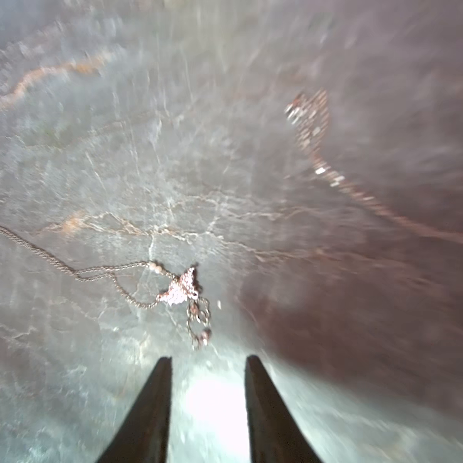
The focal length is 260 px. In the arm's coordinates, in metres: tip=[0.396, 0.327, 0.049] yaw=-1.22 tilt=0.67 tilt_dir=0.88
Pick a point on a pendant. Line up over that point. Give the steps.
Pendant: at (179, 291)
Going straight down, the gripper lands at: (232, 344)
Offset right in the picture ≈ -0.030 m
Offset up in the picture ≈ 0.023 m
Picture right, in the arm's axes = (cos(yaw), sin(yaw)) = (cos(-1.22), sin(-1.22)) = (0.344, -0.939)
Picture up, in the arm's axes = (-sin(yaw), cos(yaw)) = (0.939, 0.344)
Move = offset right × picture right + offset up × picture up = -0.030 × (0.344, -0.939) + 0.023 × (0.939, 0.344) = (0.011, 0.036) m
New position = tip + move = (0.396, 0.327) + (0.011, 0.036) = (0.407, 0.363) m
Length of the move = √(0.011² + 0.036²) = 0.038 m
Already lined up (within 0.02 m)? 0.038 ≥ 0.02, so no
